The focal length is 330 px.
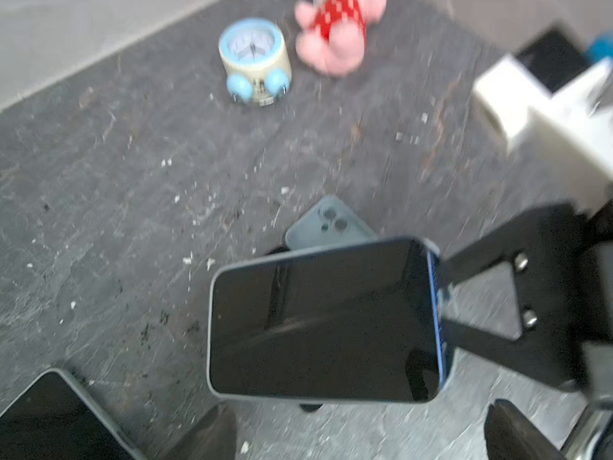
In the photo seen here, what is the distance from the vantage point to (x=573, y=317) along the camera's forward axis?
0.354 ft

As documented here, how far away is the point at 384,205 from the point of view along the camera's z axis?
378 mm

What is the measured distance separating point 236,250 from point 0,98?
391 mm

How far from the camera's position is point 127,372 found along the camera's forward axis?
1.107 feet

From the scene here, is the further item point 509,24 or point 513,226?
point 509,24

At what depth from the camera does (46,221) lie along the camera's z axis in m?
0.421

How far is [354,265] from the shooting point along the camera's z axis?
0.574 ft

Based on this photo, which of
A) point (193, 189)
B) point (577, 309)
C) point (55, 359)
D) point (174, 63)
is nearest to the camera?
point (577, 309)

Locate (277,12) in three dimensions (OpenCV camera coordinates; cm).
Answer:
(-4.1, -32.0, 54.7)

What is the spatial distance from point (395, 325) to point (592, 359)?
8.1 cm

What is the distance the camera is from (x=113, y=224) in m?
0.409

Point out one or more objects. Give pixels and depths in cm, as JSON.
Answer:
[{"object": "phone", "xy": [325, 324], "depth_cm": 17.6}, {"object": "counter", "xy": [42, 242], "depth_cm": 41.1}]

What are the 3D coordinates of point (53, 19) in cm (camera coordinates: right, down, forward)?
(-32.1, -25.5, 50.0)

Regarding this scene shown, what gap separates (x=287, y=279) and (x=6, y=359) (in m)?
0.321

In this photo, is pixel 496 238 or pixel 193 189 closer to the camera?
pixel 496 238

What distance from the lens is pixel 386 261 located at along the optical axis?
0.166 metres

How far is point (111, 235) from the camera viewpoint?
0.403m

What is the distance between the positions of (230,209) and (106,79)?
10.92 inches
